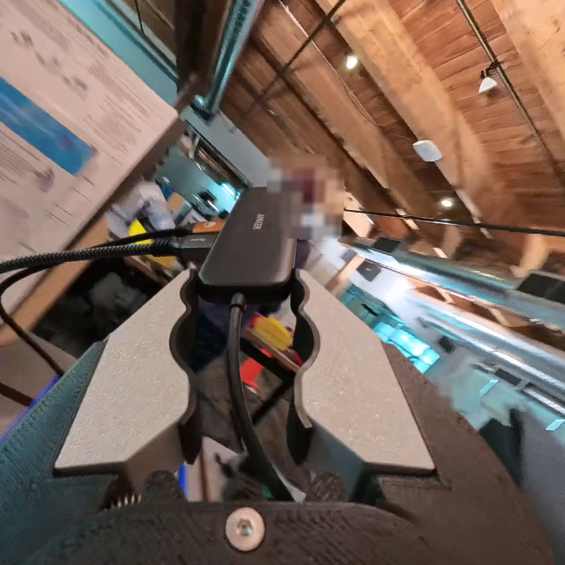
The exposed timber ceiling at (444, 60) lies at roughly 3.15 m from the camera.
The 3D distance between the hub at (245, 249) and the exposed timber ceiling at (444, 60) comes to 3.80 m.
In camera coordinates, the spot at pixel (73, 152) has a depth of 0.44 m.
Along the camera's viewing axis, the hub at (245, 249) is 0.15 m out.
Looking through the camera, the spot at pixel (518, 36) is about 2.17 m away.
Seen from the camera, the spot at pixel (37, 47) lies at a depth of 0.44 m.
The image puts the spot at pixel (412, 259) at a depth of 5.24 m.
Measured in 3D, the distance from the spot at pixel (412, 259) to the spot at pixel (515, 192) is 1.59 m.
